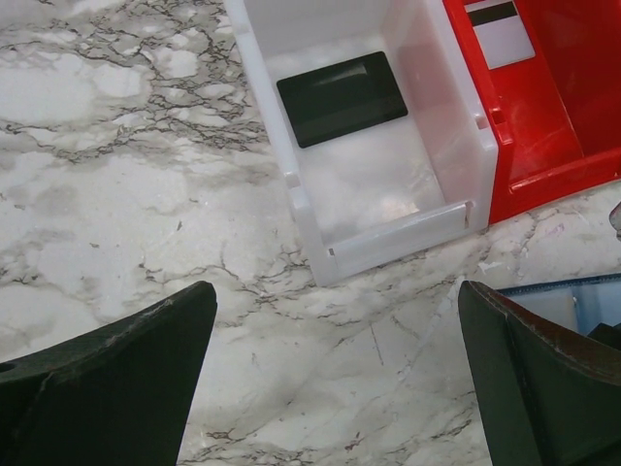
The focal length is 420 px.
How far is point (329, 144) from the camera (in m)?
0.304
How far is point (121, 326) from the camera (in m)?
0.099
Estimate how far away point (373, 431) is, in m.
0.286
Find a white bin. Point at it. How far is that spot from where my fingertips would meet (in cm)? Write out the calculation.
Where the fingertips would meet: pixel (338, 291), depth ~ 14.9 cm
White bin: pixel (390, 184), depth ~ 30.5 cm
Ahead = object depth - fingertip depth = 30.5 - 14.9 = 15.6 cm
Right of the fingertips ~ 3.0 cm
Down from the fingertips ~ -5.7 cm
Total distance = sqrt(ahead**2 + right**2 + down**2) = sqrt(15.6**2 + 3.0**2 + (-5.7)**2) = 16.9 cm
